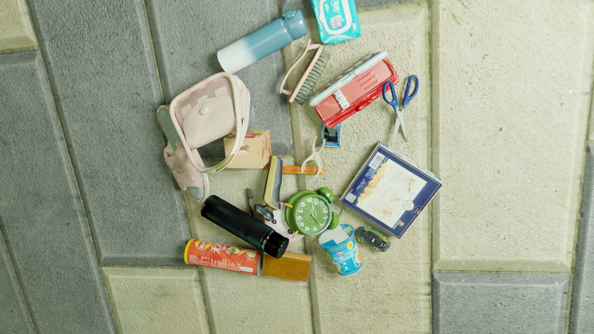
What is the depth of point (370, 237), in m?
1.085
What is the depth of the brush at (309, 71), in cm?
99.0
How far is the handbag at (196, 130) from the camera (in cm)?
100.3
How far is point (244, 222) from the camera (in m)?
1.090
